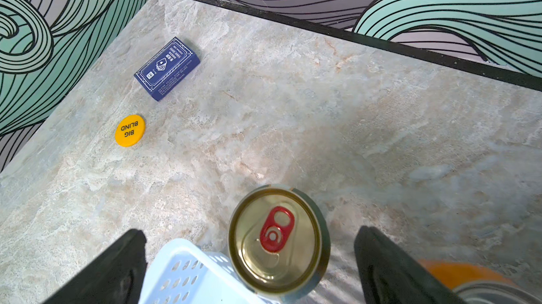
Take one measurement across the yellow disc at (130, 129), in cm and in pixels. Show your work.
Actual span ≈ 5.2 cm
Endpoints: (120, 145), (140, 116)
Apparent span = √((140 - 120)² + (145 - 116)²) = 35 px
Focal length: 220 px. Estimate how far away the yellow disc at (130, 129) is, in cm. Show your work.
Depth = focal length · actual span / apparent span = 220 · 5.2 / 35 = 32.7 cm
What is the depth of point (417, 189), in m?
0.218
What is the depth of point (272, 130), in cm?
28.5
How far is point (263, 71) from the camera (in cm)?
33.3
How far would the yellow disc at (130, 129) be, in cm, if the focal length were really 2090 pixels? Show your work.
Depth = focal length · actual span / apparent span = 2090 · 5.2 / 35 = 310.5 cm
